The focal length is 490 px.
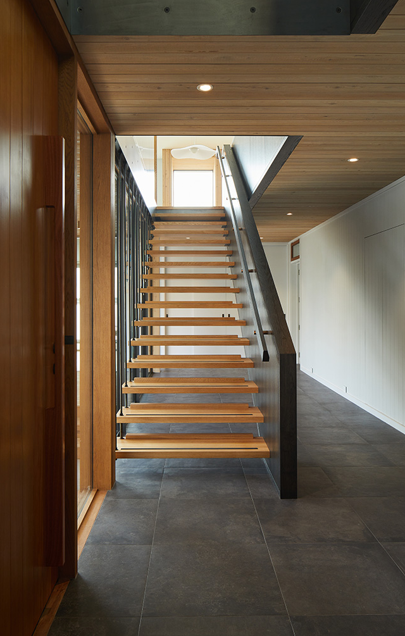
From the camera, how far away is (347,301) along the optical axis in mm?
6486

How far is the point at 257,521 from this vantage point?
2.86m

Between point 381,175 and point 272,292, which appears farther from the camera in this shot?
point 381,175

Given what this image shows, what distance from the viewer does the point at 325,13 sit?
7.07 ft

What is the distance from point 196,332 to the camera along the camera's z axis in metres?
9.39

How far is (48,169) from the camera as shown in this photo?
1954 millimetres

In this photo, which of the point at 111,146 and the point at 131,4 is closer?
the point at 131,4

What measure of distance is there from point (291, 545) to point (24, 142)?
229cm

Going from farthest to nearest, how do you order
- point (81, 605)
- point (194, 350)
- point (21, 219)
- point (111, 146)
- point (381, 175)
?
1. point (194, 350)
2. point (381, 175)
3. point (111, 146)
4. point (81, 605)
5. point (21, 219)

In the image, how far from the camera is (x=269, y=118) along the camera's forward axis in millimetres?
3109

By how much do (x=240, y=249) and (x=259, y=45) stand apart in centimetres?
305

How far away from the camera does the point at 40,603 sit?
1971 millimetres

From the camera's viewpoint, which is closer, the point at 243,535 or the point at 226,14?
the point at 226,14

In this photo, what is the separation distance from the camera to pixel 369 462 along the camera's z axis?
3935 millimetres

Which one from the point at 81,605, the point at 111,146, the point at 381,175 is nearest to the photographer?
the point at 81,605

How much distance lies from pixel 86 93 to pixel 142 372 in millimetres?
4604

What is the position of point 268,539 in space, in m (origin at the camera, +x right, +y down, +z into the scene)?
(0.36, 1.19, 2.65)

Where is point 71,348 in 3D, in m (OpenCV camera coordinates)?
(-0.59, 0.14, 2.20)

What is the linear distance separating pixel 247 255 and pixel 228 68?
255 cm

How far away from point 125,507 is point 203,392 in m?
1.24

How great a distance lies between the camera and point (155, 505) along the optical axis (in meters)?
3.08

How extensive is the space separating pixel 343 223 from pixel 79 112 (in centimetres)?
453

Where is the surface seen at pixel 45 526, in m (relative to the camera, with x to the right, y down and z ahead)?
(-0.64, 0.85, 1.99)
